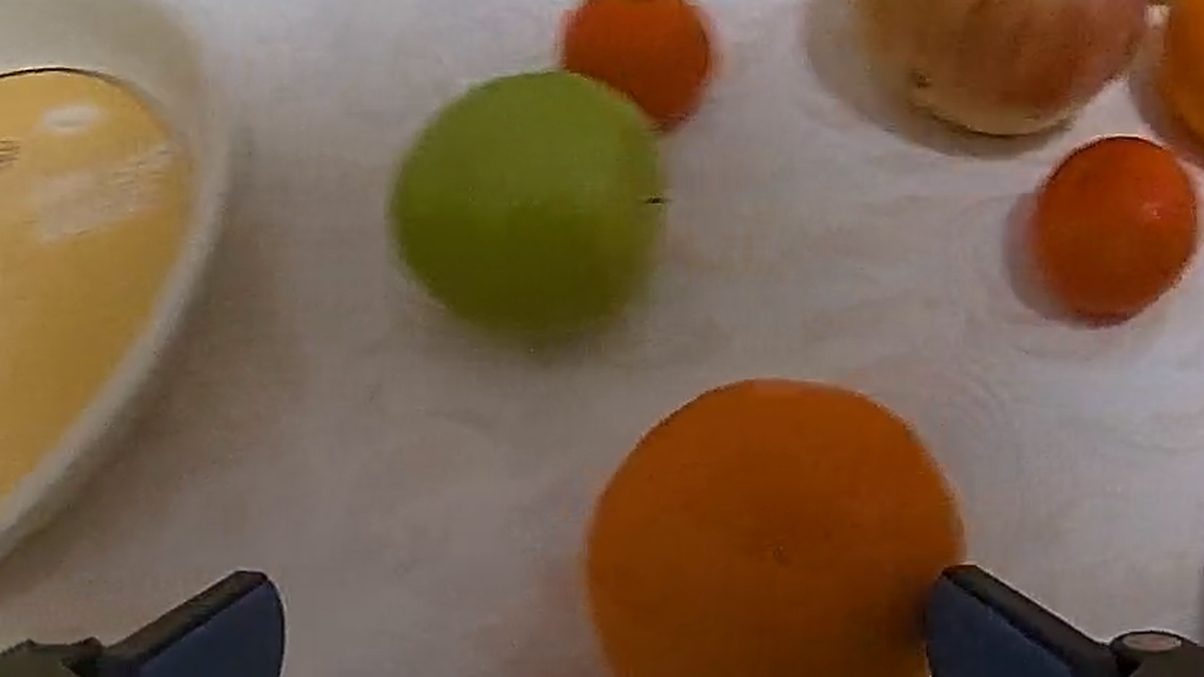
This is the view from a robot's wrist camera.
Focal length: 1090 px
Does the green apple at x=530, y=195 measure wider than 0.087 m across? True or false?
false

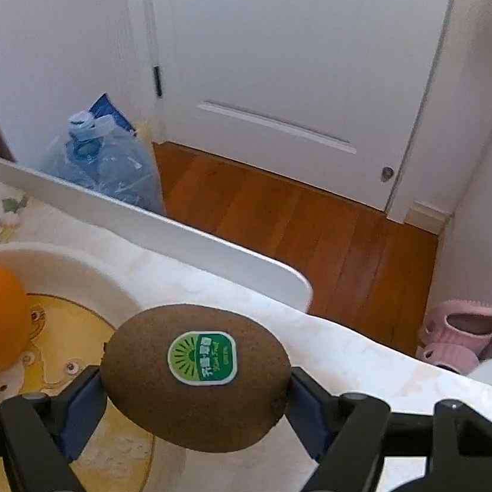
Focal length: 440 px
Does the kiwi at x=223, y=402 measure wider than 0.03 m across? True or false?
true

